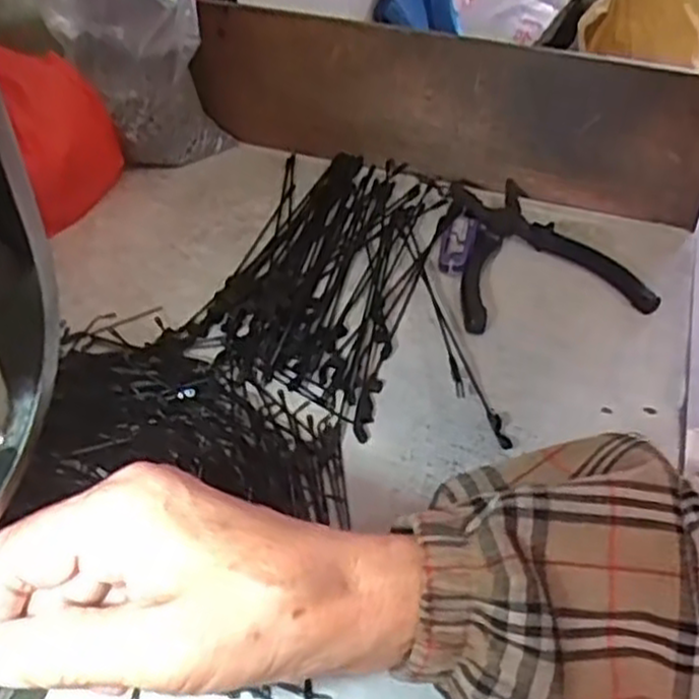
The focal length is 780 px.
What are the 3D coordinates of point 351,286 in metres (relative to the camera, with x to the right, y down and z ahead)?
(0.001, -0.041, 0.505)

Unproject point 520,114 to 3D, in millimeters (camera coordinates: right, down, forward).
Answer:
(128, -175, 573)

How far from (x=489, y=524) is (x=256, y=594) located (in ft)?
0.24

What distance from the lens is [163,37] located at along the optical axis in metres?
0.57

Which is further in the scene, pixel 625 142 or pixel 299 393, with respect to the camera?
pixel 625 142

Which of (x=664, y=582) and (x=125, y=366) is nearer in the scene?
(x=664, y=582)

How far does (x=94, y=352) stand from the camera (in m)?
0.45

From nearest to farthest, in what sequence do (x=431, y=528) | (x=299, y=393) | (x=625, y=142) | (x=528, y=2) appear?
(x=431, y=528)
(x=299, y=393)
(x=625, y=142)
(x=528, y=2)

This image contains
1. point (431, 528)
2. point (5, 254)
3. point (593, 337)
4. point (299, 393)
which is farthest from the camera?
point (593, 337)

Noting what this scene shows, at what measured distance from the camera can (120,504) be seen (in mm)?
244

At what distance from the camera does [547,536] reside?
25.1 centimetres

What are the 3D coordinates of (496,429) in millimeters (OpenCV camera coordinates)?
(76, 41, 403)

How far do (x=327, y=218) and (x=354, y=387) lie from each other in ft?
0.61

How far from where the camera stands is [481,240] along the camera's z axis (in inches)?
21.06

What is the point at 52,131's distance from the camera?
0.53m

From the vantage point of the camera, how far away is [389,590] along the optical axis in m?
0.24

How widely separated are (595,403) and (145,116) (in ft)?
1.27

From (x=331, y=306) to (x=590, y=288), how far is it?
0.17 meters

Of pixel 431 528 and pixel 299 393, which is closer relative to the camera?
pixel 431 528

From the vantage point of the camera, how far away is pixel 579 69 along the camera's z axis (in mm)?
539

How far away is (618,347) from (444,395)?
11.8 centimetres

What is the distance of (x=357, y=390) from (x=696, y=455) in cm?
47.8

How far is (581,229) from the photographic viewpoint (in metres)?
0.57
